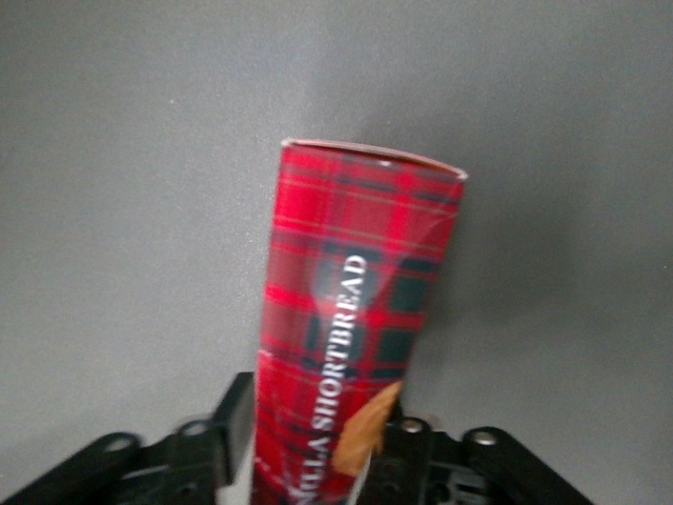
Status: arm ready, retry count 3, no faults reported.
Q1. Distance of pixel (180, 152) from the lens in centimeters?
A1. about 19.1cm

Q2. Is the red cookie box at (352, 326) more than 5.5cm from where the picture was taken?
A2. yes

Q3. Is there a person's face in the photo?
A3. No, there is no face in the photo.

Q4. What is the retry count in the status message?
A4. 3 retries

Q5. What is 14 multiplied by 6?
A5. 14 multiplied by 6 is 84.

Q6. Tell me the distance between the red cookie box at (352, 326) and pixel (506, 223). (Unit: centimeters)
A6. about 11.3cm

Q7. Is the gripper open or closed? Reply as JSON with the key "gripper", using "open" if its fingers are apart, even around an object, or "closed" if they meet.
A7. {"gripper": "open"}

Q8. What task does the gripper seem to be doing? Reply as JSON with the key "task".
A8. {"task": "holding or picking up a box of shortbread"}

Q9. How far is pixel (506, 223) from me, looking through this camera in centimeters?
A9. about 18.6cm

